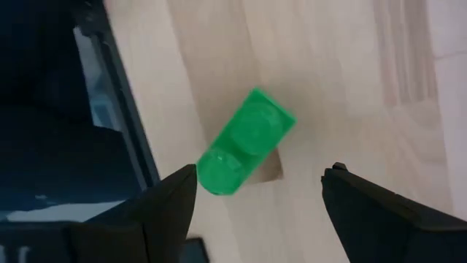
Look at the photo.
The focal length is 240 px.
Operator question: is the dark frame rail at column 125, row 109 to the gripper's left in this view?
yes

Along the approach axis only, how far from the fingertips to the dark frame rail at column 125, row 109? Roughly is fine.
7 cm

